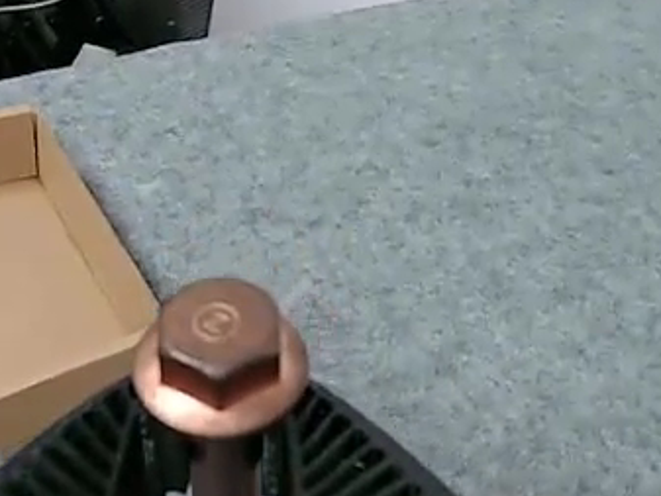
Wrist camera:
> How far away does the bolt near (216, 365) sit from the point where this was shot in centimeters? Format: JSON
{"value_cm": 10.7}
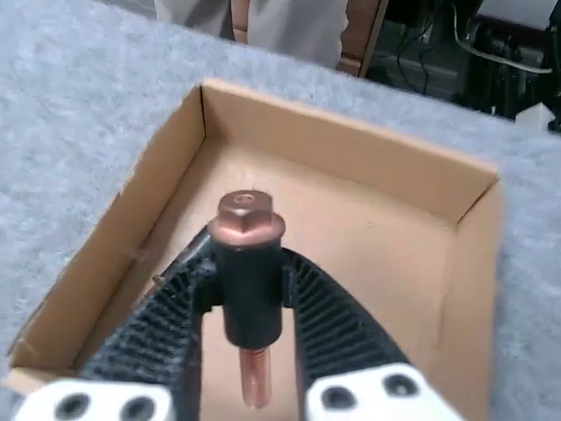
> How far away does the surface at (342, 310) sit from the point where this was shot in centimeters? Format: JSON
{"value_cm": 10.1}
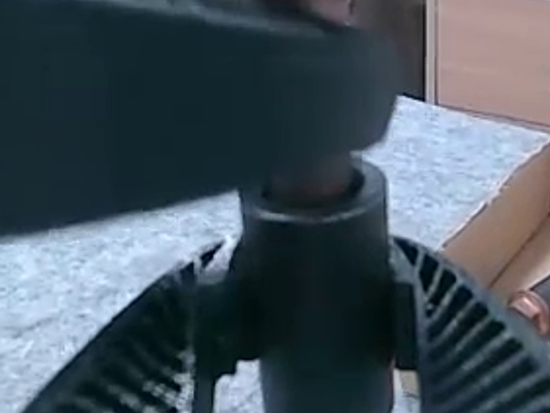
> How far away does the surface at (308, 304) sit from the point where this was shot in centimeters? Format: JSON
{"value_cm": 11.6}
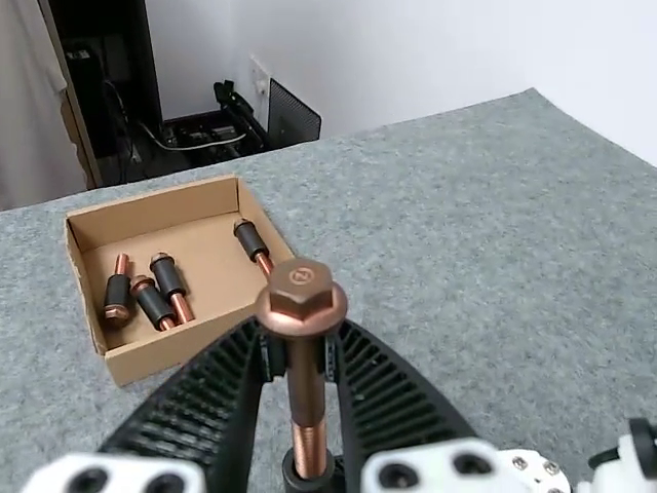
> How far away does the surface at (589, 116) sit from the point where this was shot in centimeters? Format: JSON
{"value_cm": 64.8}
